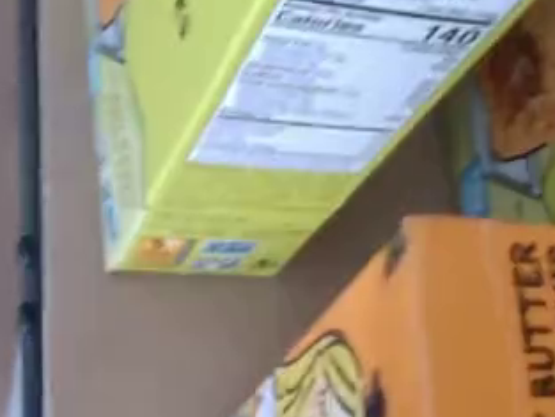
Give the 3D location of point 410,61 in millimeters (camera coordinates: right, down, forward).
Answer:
(25, -28, 202)

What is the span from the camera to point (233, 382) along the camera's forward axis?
0.290 m

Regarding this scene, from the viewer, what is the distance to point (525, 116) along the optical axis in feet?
0.961

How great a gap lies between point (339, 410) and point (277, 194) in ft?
0.284

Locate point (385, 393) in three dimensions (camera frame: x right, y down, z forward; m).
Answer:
(0.016, 0.027, 0.156)

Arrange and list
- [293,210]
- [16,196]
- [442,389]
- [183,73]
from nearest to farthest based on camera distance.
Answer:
[442,389] < [183,73] < [293,210] < [16,196]

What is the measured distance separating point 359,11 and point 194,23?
4.2 cm

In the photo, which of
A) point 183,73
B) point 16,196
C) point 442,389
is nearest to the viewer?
point 442,389

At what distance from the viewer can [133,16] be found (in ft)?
0.840

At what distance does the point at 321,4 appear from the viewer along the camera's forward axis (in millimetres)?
182

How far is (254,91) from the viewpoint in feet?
0.681

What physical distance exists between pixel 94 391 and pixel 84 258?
0.122 feet

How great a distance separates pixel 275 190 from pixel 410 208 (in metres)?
0.086

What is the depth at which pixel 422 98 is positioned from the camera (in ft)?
0.708

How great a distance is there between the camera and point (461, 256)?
0.501ft

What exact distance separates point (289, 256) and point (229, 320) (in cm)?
2.5

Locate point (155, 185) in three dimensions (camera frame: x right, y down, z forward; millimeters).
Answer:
(-28, -5, 245)

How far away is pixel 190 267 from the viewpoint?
293 mm

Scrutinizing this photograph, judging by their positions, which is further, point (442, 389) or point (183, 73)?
point (183, 73)

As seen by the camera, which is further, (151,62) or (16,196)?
(16,196)

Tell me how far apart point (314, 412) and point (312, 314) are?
116 millimetres

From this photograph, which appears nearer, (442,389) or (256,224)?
(442,389)

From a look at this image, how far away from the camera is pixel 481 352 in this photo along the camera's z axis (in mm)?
147
